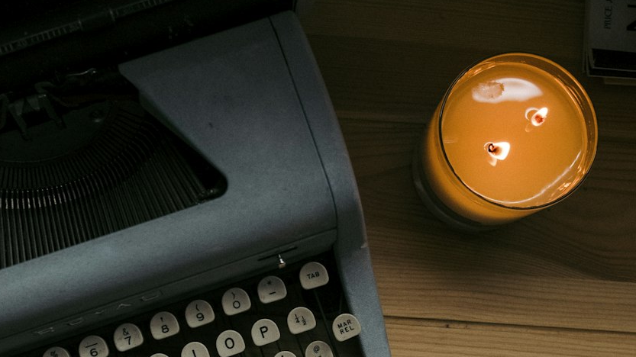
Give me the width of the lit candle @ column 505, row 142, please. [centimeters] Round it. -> about 8 centimeters
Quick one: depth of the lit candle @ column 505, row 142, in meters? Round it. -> about 0.62 meters
